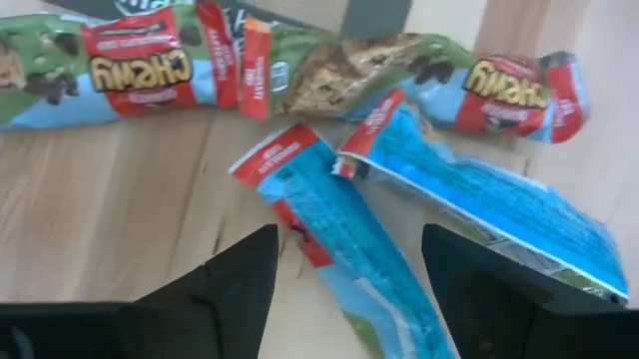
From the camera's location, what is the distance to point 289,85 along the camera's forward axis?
115mm

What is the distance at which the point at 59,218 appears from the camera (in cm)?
13.1

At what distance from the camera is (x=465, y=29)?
5.45 inches

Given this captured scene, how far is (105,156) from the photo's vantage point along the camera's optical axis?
131 mm

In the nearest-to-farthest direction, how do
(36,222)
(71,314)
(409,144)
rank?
(71,314) → (409,144) → (36,222)

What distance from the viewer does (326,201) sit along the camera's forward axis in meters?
0.116

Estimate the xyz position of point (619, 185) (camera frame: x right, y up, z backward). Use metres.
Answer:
(0.135, -0.002, -0.145)

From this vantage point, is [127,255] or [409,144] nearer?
[409,144]

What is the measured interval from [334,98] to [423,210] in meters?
0.063

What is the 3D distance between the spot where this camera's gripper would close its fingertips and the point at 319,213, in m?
0.014

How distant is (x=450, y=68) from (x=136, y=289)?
15.1cm

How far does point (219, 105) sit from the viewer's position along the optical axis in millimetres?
126

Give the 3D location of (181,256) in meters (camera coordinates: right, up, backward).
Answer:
(-0.059, -0.032, -0.137)

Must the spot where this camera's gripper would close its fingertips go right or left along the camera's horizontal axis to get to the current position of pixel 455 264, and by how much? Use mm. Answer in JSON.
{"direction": "right", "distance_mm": 25}

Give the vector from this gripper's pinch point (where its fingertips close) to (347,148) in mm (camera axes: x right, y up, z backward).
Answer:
(-1, 30, -4)

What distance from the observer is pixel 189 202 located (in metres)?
0.134

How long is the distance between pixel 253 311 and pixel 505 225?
88mm

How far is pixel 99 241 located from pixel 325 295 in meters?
0.097

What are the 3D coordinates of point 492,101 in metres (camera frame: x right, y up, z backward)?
(0.062, 0.029, -0.116)

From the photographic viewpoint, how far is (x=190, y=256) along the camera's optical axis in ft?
0.450

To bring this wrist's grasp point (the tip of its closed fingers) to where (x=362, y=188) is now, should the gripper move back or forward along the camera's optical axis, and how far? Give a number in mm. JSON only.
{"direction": "forward", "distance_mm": 30}

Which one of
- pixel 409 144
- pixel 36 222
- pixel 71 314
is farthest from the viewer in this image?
pixel 36 222

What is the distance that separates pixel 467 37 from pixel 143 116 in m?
0.140

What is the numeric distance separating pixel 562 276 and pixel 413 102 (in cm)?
8.6

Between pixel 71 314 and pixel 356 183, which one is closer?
pixel 71 314

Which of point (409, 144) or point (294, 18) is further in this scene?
point (294, 18)

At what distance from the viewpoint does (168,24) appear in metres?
0.112
